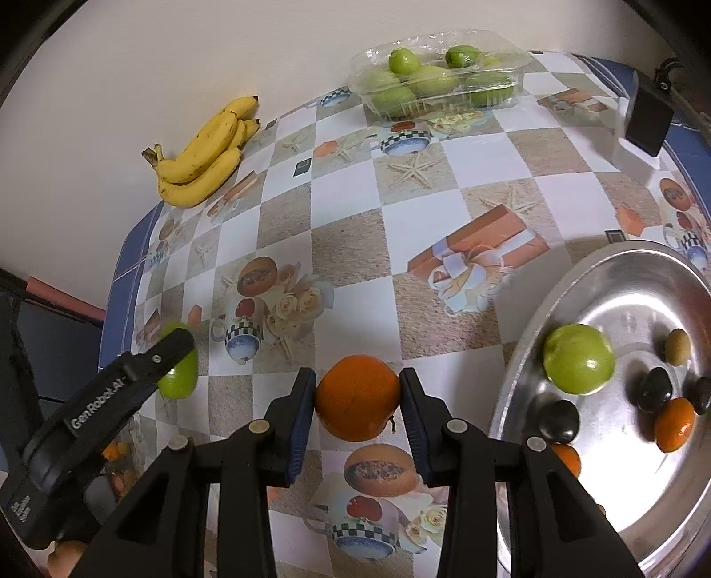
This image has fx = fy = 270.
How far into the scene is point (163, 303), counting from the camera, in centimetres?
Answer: About 32.8 cm.
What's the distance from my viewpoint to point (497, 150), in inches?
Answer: About 7.4 in.
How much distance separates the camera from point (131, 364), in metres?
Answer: About 0.093 m.
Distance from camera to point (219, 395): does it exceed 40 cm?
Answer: Nope.
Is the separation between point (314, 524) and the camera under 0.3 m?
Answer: Yep.
